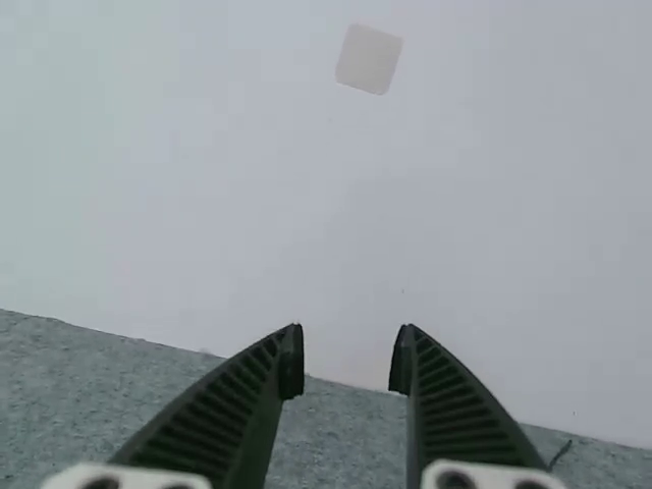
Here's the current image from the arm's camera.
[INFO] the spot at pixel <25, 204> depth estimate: 47.6 centimeters.
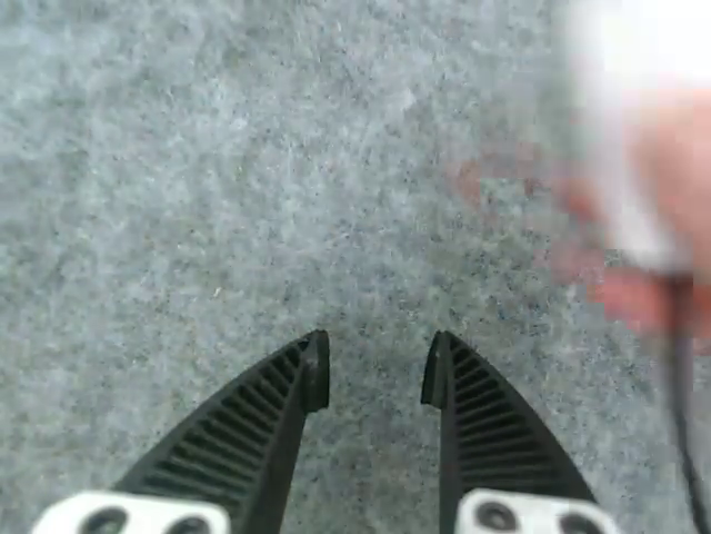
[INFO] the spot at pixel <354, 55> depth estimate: 14.7 centimeters.
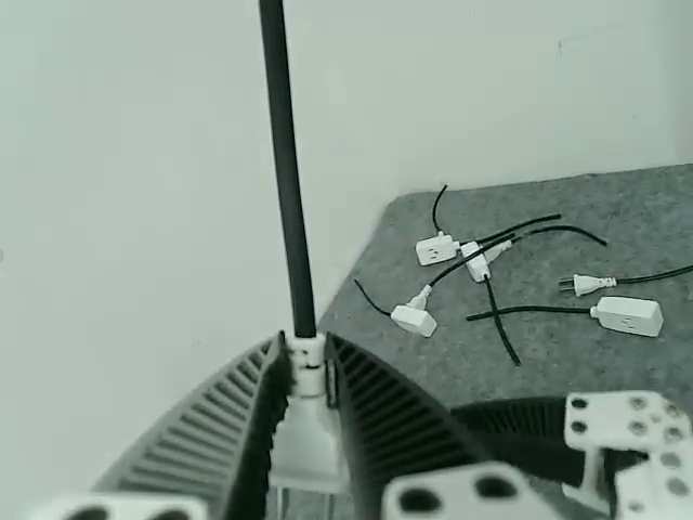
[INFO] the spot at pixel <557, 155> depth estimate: 61.9 centimeters.
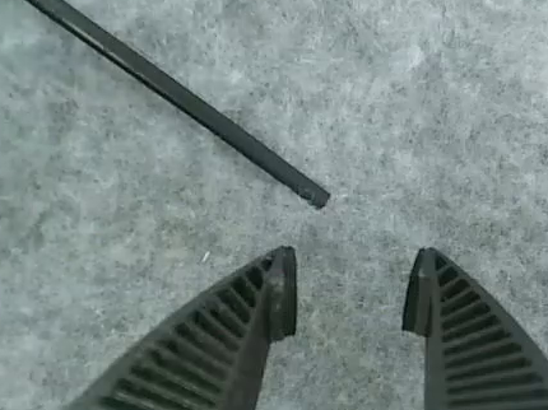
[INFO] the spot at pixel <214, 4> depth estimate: 14.9 centimeters.
